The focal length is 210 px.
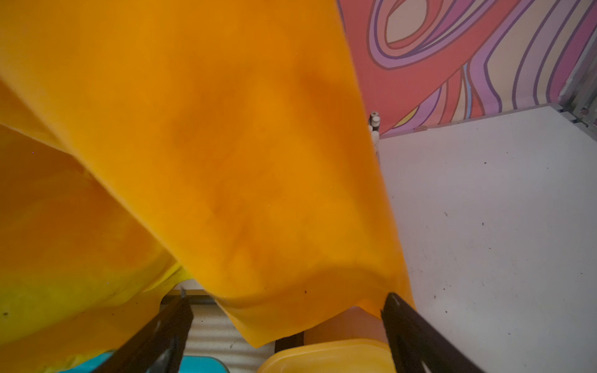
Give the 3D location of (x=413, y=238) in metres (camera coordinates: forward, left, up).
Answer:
(0.291, -0.174, -0.068)

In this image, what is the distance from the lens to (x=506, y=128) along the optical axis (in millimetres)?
350

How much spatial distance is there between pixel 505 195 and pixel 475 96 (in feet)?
0.648

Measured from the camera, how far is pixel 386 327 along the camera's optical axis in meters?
0.095

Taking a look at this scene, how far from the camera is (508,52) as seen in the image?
1.098 feet

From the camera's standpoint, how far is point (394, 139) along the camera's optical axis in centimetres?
42.3

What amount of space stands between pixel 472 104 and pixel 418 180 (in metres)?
0.195

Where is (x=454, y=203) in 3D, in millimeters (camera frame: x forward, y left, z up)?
(304, -242, -23)

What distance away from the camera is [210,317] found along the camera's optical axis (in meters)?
0.309

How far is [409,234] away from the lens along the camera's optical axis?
296 mm

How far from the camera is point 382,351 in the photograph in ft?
0.604

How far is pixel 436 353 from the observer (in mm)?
64

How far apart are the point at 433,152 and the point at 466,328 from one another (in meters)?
0.258

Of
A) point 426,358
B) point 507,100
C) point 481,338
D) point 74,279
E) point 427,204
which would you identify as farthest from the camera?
point 507,100

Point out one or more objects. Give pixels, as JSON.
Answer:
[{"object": "orange shorts", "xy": [210, 145]}]

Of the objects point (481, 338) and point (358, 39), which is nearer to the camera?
point (481, 338)

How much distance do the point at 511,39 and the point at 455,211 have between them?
27.1cm

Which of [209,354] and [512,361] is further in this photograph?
[209,354]
